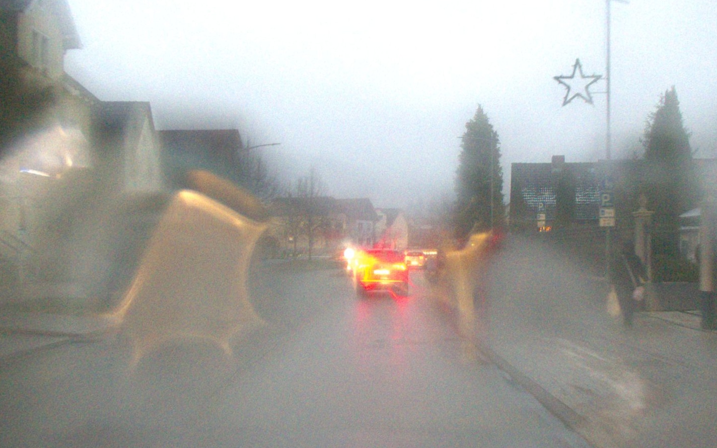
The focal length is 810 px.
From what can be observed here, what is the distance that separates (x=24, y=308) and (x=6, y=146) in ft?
12.9

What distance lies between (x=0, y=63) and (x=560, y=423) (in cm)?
1826

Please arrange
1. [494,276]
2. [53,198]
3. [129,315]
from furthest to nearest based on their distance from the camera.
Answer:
[53,198] → [494,276] → [129,315]

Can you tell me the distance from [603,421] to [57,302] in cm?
1806

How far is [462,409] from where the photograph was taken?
8.13 metres

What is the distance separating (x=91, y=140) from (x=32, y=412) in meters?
36.2

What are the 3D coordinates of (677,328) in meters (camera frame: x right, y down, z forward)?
(6.33, 1.98, 15.93)

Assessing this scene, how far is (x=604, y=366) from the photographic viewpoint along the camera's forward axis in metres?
10.4

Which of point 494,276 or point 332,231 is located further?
point 332,231

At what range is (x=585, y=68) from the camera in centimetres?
2184

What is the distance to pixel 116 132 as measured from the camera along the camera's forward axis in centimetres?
5006

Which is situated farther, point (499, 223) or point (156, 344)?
point (499, 223)

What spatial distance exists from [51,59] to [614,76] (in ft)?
86.6

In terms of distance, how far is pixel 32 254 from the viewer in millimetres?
35461

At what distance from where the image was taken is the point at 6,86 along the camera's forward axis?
19923 mm

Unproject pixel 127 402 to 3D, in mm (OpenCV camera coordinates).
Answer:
(-2352, 1737, 8279)

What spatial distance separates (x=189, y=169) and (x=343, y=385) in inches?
2308

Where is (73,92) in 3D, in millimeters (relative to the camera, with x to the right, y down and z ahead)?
(-13565, -5948, 39202)

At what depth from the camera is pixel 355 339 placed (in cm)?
1494

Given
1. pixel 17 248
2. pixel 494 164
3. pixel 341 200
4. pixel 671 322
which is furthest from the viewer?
pixel 494 164

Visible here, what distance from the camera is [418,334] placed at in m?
15.9

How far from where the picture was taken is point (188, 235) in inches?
2336
